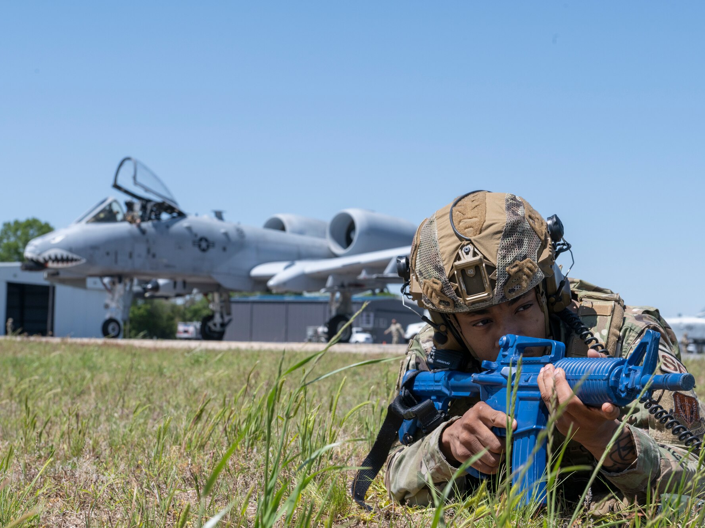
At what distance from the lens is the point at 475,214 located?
2066mm

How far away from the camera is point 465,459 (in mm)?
1777

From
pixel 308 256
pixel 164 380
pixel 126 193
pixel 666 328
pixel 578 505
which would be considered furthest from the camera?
pixel 308 256

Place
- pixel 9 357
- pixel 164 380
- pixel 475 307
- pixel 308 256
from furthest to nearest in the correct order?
pixel 308 256 > pixel 9 357 > pixel 164 380 > pixel 475 307

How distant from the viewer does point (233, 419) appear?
2808 mm

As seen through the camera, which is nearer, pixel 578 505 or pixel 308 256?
pixel 578 505

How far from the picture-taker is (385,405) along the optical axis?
3.19m

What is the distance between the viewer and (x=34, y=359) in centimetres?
741

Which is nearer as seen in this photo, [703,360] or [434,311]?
[434,311]

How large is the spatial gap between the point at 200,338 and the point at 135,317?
24729 mm

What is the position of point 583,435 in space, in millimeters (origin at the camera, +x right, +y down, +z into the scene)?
(576, 430, 1517)

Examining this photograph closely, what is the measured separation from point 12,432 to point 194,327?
4855cm

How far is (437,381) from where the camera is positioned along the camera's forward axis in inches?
81.4

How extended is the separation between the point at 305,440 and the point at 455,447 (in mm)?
605

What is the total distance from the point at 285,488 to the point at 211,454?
1.60 metres

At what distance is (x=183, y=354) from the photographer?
906 centimetres

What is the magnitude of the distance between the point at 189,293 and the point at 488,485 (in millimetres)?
19045

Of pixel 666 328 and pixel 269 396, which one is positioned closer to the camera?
pixel 269 396

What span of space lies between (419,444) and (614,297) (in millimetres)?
905

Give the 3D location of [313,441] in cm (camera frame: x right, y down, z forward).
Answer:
(-17, 75, 259)

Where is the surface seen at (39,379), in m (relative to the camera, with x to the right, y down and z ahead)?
(-2.62, 0.97, 5.20)

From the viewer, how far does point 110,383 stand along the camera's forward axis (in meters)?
5.08

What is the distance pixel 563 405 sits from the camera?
107 centimetres
